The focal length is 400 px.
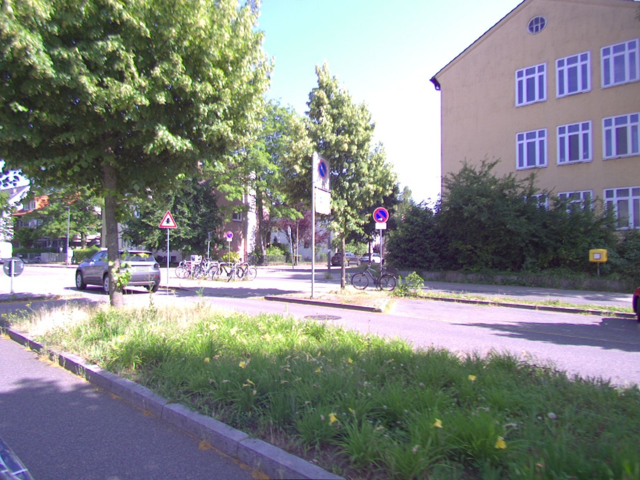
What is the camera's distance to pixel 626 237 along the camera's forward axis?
16970mm

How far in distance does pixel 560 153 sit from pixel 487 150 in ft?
12.4

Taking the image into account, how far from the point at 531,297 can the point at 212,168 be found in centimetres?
1236

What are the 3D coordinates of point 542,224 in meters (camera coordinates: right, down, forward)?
(9.50, -0.64, 17.53)

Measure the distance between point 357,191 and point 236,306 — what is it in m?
5.34

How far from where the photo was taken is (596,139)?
21.1m

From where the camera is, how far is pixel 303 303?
11957mm

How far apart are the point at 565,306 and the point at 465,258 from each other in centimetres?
669

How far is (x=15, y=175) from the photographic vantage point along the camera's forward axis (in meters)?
6.13

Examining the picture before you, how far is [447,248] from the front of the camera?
19.6 meters

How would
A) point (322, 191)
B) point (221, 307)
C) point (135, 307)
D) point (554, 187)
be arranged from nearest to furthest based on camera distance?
point (135, 307)
point (221, 307)
point (322, 191)
point (554, 187)

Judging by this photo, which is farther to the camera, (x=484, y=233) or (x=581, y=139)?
(x=581, y=139)

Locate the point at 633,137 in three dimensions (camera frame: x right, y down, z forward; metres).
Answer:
(15.28, -4.89, 20.19)

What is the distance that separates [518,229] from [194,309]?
533 inches

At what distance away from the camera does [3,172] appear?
242 inches

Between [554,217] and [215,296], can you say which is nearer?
[215,296]

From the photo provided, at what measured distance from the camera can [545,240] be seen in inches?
666

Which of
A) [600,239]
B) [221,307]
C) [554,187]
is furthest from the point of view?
[554,187]

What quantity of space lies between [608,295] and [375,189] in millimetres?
9577

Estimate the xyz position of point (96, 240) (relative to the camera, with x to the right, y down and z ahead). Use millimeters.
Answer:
(-28264, 12, 49187)

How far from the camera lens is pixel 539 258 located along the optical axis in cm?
1735

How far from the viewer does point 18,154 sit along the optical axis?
634cm

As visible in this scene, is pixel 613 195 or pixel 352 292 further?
pixel 613 195
